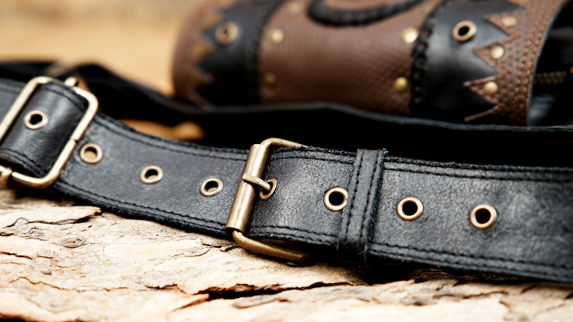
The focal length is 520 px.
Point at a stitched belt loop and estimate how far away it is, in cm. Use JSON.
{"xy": [360, 205], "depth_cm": 19.9}
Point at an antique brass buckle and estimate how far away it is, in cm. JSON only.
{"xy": [248, 200], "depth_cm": 21.5}
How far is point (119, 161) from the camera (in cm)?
25.3
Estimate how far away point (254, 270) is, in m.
0.209
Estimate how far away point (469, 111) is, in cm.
26.7
